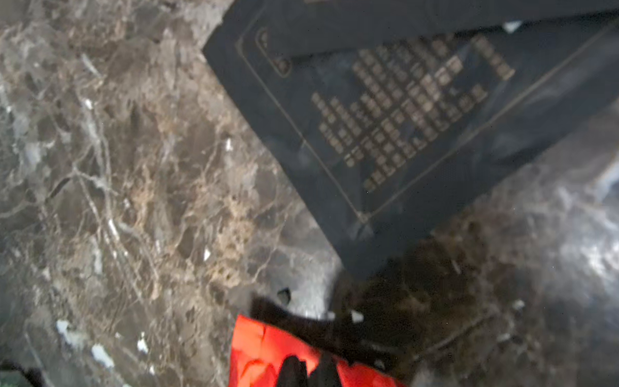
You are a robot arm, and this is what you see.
Compared with point <391, 362>, point <165, 334> is farther from the lens by 3.4cm.
